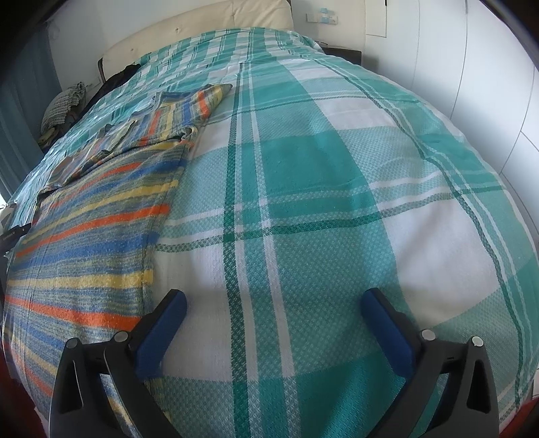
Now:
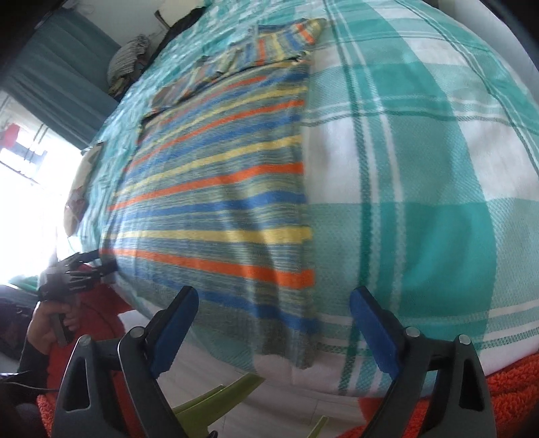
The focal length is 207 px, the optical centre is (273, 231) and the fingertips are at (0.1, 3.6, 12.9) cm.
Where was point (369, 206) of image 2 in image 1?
[244, 386]
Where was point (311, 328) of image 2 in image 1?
out of view
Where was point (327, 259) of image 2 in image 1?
out of view
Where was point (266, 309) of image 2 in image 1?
out of view
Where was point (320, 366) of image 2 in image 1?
out of view
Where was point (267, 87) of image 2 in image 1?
[135, 181]
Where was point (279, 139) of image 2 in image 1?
[127, 273]
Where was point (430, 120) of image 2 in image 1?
[340, 232]
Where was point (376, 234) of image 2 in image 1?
[256, 423]
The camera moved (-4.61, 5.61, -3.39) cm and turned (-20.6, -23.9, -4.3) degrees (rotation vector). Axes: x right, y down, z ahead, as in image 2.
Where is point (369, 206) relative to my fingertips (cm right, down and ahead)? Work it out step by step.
In image 1: (244, 386)
Lens distortion: too large to triangulate
Depth ≈ 12.5 cm
Right of the camera ≈ 6.3 cm
Down from the camera ≈ -1.7 cm
Offset = (right, down, depth) - fingertips = (6.3, -1.7, 12.5) - (0.1, 3.6, 12.9) = (6.2, -5.3, -0.4) cm
Would closing now pinch that exact spot? no
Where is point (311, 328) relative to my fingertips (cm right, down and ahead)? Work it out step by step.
In image 1: out of view, so can't triangulate
Depth ≈ 12.3 cm
Right of the camera ≈ 2.5 cm
Down from the camera ≈ 6.3 cm
Offset = (right, down, depth) - fingertips = (2.5, 6.3, 12.3) - (0.1, 3.6, 12.9) = (2.4, 2.7, -0.6) cm
Would closing now pinch that exact spot? no
